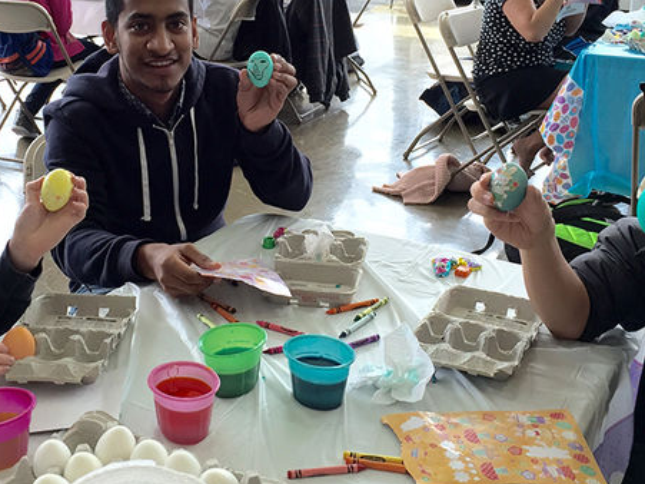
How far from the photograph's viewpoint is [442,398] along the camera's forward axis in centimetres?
127

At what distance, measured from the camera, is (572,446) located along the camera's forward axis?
1.17m

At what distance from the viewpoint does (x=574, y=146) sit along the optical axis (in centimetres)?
365

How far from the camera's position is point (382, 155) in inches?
193

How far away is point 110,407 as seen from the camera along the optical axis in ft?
3.93

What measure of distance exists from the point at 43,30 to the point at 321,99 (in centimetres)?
193

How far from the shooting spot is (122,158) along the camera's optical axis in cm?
190

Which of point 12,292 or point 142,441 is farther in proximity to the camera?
point 12,292

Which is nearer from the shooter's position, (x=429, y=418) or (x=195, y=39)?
(x=429, y=418)

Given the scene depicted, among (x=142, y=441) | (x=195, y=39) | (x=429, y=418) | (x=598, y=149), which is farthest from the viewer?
(x=598, y=149)

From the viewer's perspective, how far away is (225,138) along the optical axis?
2.02 m

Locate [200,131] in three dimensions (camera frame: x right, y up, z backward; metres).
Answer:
(-0.29, 0.26, -1.98)

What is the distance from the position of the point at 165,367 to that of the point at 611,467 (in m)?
0.77

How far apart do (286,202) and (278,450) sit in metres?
1.05

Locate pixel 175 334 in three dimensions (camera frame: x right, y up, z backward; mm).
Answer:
(-244, -152, -1409)

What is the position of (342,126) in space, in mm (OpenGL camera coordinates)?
(127, 746, -5494)

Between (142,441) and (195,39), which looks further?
(195,39)

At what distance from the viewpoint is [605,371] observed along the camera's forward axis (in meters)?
1.35

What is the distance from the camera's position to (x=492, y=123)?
4.57 metres

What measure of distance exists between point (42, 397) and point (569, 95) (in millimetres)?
2888

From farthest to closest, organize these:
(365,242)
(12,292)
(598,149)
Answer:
(598,149) → (365,242) → (12,292)

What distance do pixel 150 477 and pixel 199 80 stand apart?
1389 mm

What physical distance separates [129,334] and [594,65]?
8.62 ft
